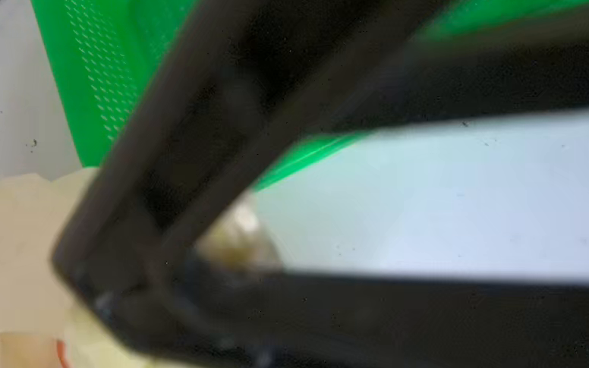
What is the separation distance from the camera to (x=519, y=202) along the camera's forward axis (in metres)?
0.355

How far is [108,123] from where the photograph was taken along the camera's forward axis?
312 mm

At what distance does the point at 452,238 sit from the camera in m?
0.353

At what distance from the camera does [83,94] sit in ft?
0.998

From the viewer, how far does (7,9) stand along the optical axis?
16.90 inches

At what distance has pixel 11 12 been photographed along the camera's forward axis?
42.8 centimetres

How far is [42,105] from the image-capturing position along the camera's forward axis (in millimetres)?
401

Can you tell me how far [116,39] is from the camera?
381 mm
